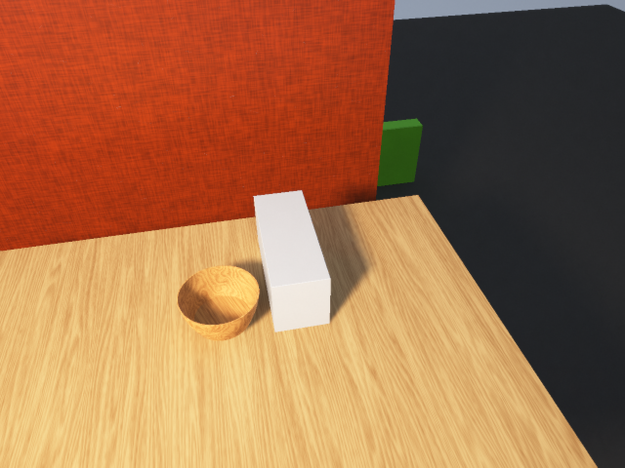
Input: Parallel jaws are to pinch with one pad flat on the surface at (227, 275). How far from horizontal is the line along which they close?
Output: ~14°
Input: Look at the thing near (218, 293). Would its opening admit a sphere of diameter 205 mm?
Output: no
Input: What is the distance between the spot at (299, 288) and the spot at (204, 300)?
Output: ~209 mm
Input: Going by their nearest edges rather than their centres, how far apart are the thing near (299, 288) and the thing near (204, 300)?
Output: ~17 mm
